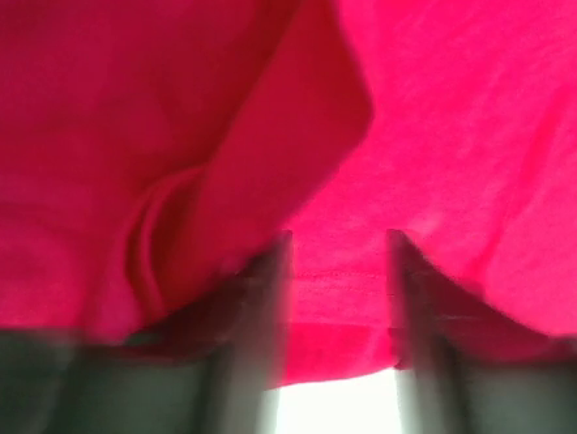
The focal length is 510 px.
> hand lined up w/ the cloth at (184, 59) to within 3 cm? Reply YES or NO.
NO.
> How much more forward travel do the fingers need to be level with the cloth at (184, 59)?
Roughly 17 mm.
